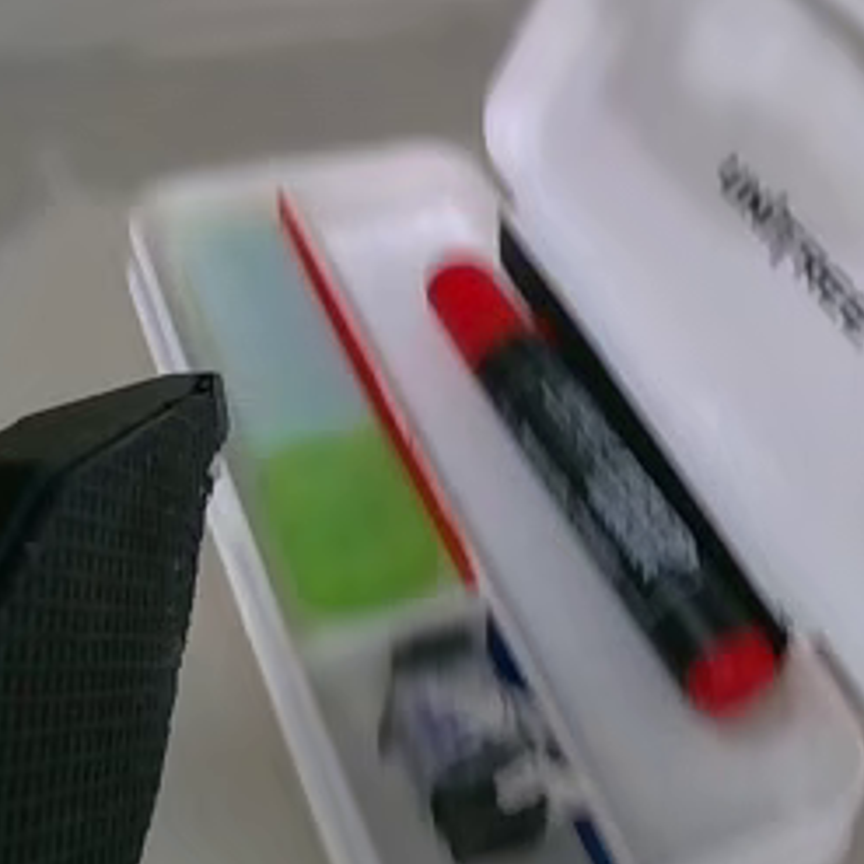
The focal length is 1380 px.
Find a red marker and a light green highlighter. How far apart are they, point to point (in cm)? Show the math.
Red marker: pixel (701, 617), depth ≈ 23.7 cm
Light green highlighter: pixel (330, 494), depth ≈ 25.7 cm
Difference in the image plane ≈ 7.0 cm
Depth difference = 25.7 - 23.7 = 2.0 cm
Straight-line distance = sqrt(difference in the image plane^2 + depth difference^2) = sqrt(7.0^2 + 2.0^2) = 7.3 cm
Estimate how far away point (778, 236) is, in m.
0.267
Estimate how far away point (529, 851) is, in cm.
22.0
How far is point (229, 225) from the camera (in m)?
0.322
